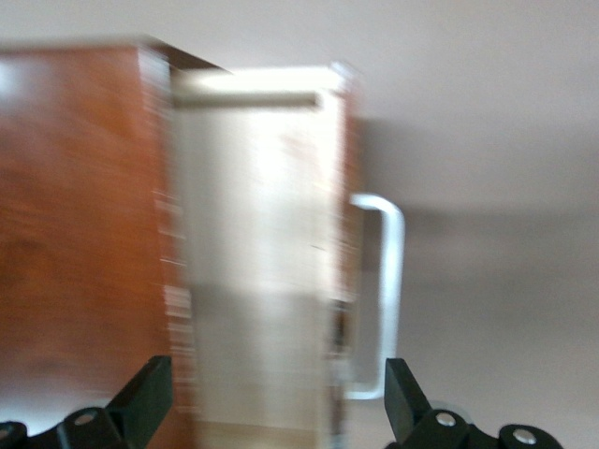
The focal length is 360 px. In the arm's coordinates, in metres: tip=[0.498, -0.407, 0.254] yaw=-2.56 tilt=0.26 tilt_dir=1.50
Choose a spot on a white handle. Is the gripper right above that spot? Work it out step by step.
White handle: pixel (396, 259)
Spot straight below the gripper: (314, 261)
Gap right in the picture: about 0.076 m
Gap up in the picture: about -0.048 m
Picture right, in the arm's axes = (cos(yaw), sin(yaw)) = (cos(-2.56), sin(-2.56)) = (-0.836, -0.549)
Picture up, in the arm's axes = (-sin(yaw), cos(yaw)) = (0.549, -0.836)
Move = gap right * picture right + gap up * picture up = 0.076 * (-0.836, -0.549) + (-0.048) * (0.549, -0.836) = (-0.090, -0.002) m
New position = tip + move = (0.498, -0.407) + (-0.090, -0.002) = (0.408, -0.409) m
Distance to move = sqrt((-0.090)^2 + (-0.002)^2) = 0.090 m
Lined up (within 0.02 m)? 0.090 >= 0.02, so no
